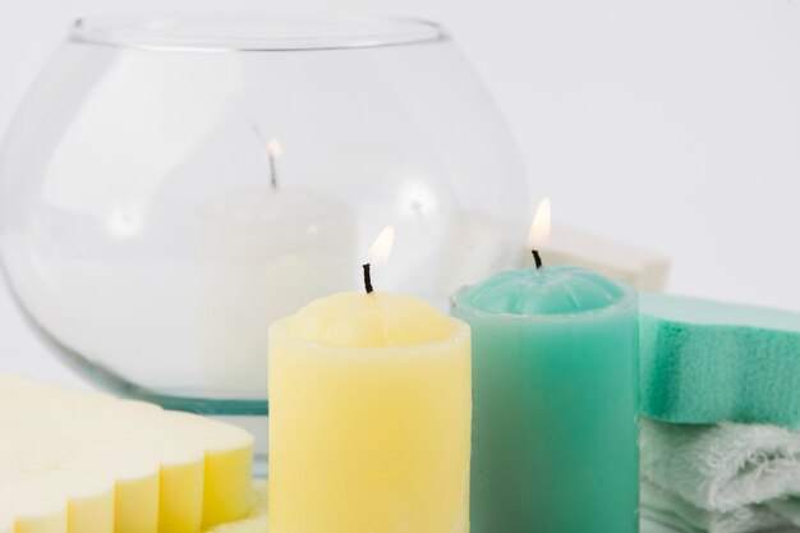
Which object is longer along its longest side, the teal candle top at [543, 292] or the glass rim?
The glass rim.
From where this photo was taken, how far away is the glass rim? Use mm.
Approx. 897 mm.
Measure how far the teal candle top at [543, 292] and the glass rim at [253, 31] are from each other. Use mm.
Approx. 231 mm.
